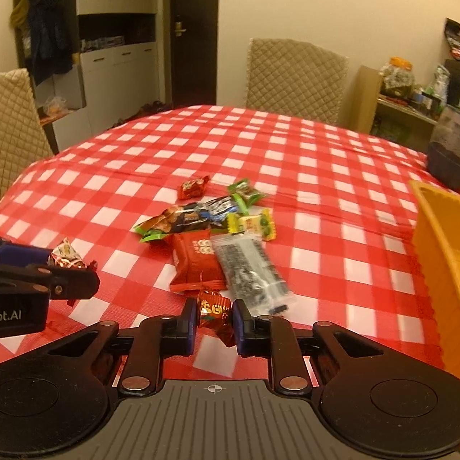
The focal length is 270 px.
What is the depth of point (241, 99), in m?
1.286
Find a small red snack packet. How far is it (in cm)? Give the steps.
Position in the image: (192, 189)
Edge pixels: (178, 193), (206, 185)
Apparent span = √((206 − 178)² + (193 − 185)²) = 29 px
Physical span ≈ 3.4 cm
Distance from the camera = focal length × physical span ÷ apparent span = 270 × 3.4 ÷ 29 = 31.7 cm
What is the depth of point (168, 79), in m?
2.736
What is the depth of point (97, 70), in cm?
179.7
